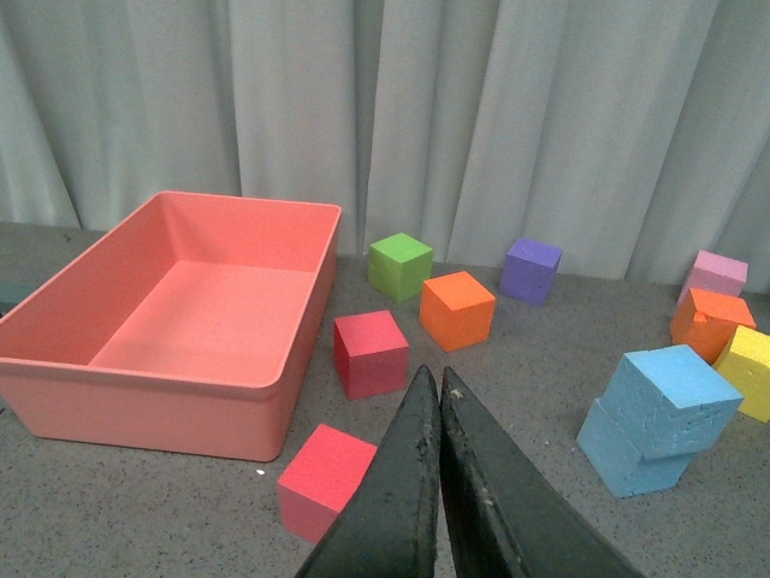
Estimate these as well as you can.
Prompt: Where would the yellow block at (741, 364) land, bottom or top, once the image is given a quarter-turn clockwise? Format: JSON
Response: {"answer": "bottom"}

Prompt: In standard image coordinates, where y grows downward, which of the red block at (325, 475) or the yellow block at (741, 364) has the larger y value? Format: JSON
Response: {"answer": "the red block"}

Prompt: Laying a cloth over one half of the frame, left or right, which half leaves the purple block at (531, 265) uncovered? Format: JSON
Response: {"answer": "left"}

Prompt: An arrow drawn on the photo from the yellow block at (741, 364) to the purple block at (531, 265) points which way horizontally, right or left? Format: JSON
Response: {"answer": "left"}

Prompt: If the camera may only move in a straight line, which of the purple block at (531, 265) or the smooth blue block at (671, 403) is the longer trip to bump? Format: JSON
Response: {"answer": "the purple block"}

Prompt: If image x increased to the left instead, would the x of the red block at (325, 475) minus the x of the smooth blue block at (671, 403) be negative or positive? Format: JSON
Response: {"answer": "positive"}

